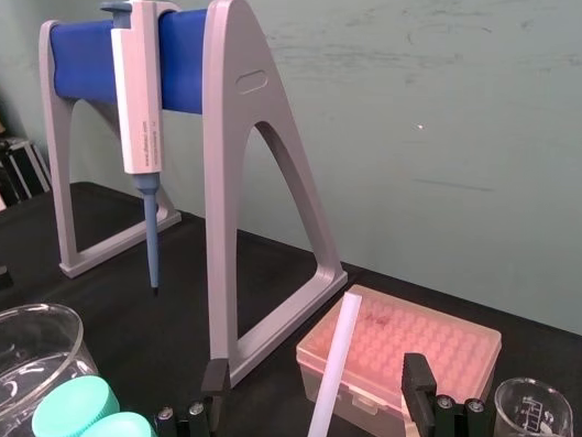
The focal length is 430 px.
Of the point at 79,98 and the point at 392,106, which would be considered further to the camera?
the point at 392,106

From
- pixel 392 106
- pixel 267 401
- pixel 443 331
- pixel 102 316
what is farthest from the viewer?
pixel 392 106

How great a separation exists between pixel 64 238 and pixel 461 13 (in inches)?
21.72

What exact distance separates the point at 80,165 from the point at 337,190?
3.340 feet

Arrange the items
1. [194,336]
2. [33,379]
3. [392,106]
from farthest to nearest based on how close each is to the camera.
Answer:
[392,106]
[194,336]
[33,379]

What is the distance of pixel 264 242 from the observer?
20.92 inches

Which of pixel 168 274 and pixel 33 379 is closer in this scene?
pixel 33 379

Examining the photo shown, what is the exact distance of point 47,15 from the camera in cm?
111.7

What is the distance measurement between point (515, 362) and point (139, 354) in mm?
314

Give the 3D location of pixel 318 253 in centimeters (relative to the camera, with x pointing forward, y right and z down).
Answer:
(41.9, 2.6, 3.4)

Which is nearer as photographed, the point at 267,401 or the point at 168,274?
the point at 267,401

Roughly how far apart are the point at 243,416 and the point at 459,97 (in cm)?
48.4

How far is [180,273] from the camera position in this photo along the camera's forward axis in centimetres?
49.5

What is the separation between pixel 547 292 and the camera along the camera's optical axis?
637 millimetres

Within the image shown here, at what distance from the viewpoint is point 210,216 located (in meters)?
0.305

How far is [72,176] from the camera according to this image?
4.924 ft

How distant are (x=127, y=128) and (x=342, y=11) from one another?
1.428 ft

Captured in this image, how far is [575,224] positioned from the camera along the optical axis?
22.38 inches

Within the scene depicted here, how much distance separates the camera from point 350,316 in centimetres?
16.4

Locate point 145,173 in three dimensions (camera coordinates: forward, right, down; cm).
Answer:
(32.7, -11.0, -3.4)

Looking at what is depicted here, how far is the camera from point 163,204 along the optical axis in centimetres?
60.3

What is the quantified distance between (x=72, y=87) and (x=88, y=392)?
1.099 feet

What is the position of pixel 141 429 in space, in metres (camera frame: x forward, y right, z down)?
(0.177, -0.061, 0.087)
